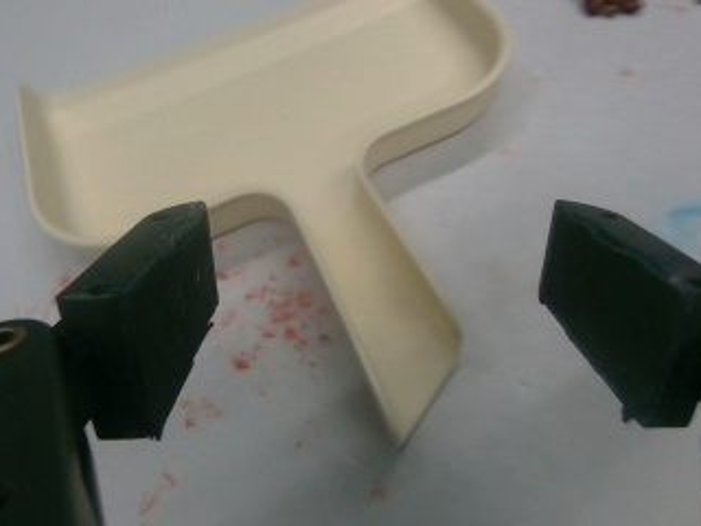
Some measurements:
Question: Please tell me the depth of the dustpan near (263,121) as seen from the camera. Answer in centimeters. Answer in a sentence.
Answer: From where the picture was taken, the dustpan near (263,121) is about 18.9 centimeters away.

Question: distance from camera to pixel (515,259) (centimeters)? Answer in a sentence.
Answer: Relative to the camera, pixel (515,259) sits at a depth of 15.0 centimeters.

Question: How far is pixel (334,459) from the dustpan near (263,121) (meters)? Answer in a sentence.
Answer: In the real scene, pixel (334,459) and the dustpan near (263,121) are separated by 0.128 meters, point to point.

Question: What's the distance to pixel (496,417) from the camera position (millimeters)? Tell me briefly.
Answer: The depth of pixel (496,417) is 130 millimeters.

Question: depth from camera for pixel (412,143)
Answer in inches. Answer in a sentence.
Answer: From where the picture was taken, pixel (412,143) is about 6.7 inches away.

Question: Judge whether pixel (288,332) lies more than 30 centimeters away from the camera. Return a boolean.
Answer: False

